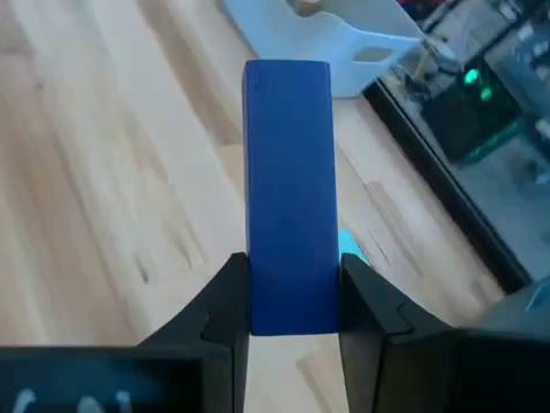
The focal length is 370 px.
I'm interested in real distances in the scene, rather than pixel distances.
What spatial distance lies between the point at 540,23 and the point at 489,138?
0.849 metres

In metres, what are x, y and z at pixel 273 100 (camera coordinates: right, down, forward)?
(-0.001, -0.029, 0.102)

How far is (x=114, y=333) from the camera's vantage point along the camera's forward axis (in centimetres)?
16.3

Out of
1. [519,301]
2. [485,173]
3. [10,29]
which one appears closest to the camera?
[10,29]

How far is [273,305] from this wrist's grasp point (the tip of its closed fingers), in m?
0.015

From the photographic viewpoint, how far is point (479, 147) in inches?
97.14

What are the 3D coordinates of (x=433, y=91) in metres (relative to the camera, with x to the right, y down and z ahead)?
(1.121, -0.820, 2.747)

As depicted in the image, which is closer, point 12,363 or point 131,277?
point 12,363

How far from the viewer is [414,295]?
291 mm

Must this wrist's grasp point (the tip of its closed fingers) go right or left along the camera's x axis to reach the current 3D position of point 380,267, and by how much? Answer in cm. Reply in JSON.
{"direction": "right", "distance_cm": 7.7}

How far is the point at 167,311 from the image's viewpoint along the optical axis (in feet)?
0.598

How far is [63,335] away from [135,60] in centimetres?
19.7

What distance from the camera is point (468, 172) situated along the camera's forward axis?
2591 millimetres

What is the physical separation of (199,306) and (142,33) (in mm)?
276

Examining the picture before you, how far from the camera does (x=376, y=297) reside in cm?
7.9

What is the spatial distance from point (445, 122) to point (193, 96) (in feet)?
8.822

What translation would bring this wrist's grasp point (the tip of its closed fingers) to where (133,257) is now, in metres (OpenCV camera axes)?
(-0.075, 0.007, 0.077)

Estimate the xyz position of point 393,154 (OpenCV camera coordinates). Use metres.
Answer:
(0.120, -0.053, 0.392)

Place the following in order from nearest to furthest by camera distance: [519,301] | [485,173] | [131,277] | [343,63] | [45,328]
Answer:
[45,328], [131,277], [519,301], [343,63], [485,173]

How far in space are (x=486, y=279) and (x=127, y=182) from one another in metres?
0.326

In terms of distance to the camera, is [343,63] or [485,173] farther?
[485,173]

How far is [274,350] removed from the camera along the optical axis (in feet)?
0.666

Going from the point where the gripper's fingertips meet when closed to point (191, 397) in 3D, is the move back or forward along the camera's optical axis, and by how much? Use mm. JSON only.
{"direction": "back", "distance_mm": 68}

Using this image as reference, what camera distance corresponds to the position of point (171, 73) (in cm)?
27.6

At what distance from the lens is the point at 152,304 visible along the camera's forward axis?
0.180 meters

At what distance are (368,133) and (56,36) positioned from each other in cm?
28.5

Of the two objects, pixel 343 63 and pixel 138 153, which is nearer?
pixel 138 153
